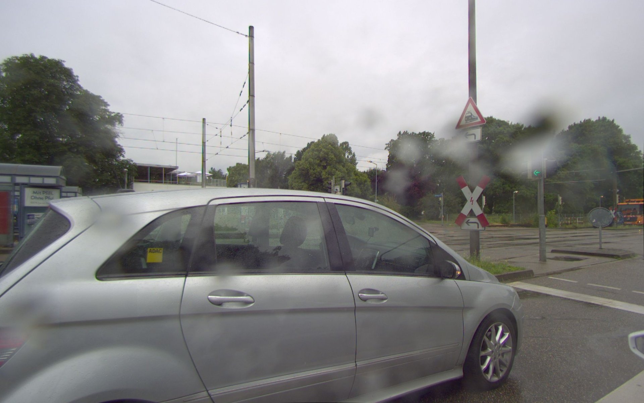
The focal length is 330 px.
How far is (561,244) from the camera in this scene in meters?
12.5

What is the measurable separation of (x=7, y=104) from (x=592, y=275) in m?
49.5

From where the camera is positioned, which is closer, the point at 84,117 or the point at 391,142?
the point at 84,117

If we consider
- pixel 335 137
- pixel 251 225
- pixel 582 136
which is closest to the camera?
pixel 251 225

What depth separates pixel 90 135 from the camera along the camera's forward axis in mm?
38852

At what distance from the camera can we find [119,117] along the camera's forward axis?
51413mm

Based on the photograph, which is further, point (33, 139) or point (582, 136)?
point (582, 136)

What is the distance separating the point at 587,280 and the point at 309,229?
23.7 ft

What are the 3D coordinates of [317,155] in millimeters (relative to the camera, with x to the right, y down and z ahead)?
(-1341, -9040, 64226)

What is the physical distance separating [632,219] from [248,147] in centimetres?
4682

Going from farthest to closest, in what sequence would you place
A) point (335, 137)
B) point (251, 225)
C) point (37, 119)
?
1. point (335, 137)
2. point (37, 119)
3. point (251, 225)

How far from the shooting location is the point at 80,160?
3750 centimetres

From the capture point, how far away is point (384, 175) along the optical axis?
186 ft

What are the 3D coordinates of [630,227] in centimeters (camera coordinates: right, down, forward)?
(3677, 270, 3969)

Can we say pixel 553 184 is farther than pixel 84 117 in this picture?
Yes

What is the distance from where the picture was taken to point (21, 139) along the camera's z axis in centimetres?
3530

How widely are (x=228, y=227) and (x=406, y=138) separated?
266 ft

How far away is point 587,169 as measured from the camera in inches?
2318

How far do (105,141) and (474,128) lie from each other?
146ft

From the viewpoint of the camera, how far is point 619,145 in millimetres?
70011

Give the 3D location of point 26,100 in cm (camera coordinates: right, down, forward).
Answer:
(-3240, -1080, 3590)

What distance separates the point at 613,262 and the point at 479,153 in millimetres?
50139

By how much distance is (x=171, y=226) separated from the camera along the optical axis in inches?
70.7
